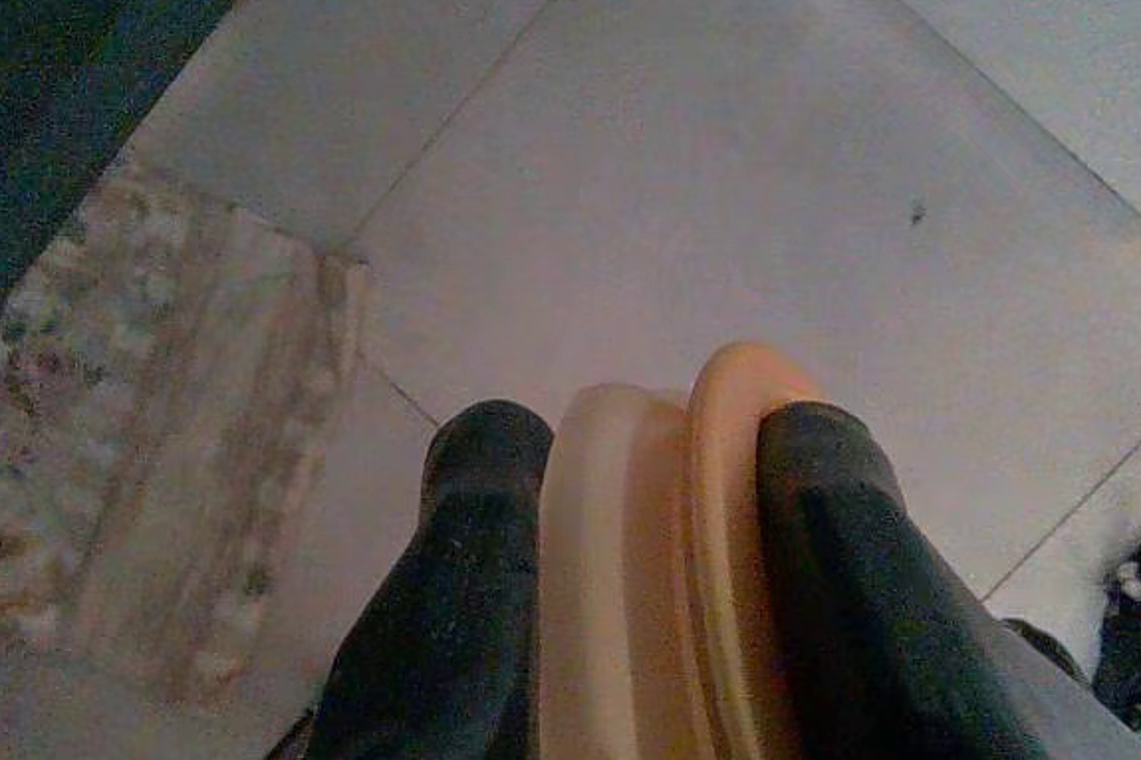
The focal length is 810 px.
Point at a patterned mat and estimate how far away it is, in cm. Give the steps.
Pixel: (124, 435)
Endpoints: (53, 648), (217, 201)
Size in the image = sqrt((217 - 53)**2 + (648 - 201)**2) = 476 px
Actual size ~ 38.6 cm
Distance = focal length * actual size / size in the image = 810 * 38.6 / 476 = 65.7 cm
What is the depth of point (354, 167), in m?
0.63
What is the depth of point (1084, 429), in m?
0.60
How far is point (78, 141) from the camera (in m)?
0.59
